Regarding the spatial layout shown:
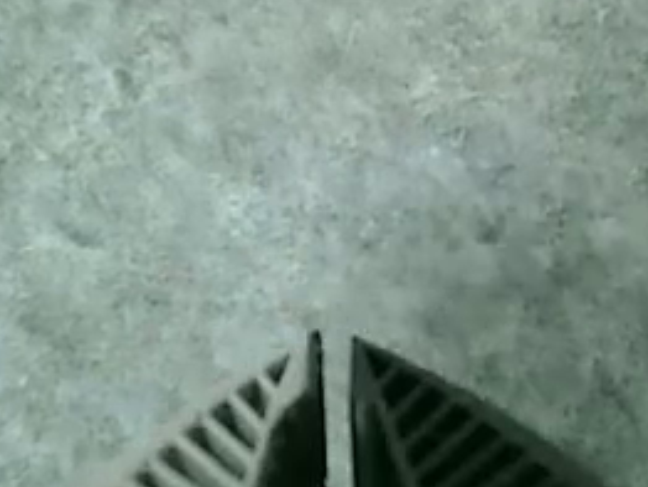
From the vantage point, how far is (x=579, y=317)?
0.177 meters

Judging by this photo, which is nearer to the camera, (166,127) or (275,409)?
(275,409)

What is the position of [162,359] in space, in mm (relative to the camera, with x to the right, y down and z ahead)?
(-26, 18, 184)

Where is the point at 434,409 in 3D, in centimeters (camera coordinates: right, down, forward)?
(1.1, 1.7, 11.3)

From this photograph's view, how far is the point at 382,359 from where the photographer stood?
0.391 feet

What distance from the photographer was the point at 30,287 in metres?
0.189

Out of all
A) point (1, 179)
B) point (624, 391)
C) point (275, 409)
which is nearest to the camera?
point (275, 409)

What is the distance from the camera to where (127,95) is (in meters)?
0.195

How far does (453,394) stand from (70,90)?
11.1cm

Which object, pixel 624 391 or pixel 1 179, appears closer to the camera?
pixel 624 391

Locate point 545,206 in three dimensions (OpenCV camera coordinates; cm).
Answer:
(3.7, -0.6, 18.2)

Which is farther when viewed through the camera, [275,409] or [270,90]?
[270,90]

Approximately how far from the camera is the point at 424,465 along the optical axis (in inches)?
4.00

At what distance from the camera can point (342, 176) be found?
18.7 cm

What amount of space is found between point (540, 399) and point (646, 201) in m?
0.037

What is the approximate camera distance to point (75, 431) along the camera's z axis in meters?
0.183

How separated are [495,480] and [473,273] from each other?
0.277ft

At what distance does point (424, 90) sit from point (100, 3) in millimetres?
60

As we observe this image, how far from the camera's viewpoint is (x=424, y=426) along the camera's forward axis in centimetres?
10.8

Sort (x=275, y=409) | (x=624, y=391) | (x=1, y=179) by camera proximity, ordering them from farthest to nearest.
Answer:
(x=1, y=179) → (x=624, y=391) → (x=275, y=409)

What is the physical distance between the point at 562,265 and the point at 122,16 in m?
0.088

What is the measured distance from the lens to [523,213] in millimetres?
182

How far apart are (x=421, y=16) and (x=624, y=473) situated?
0.274 ft
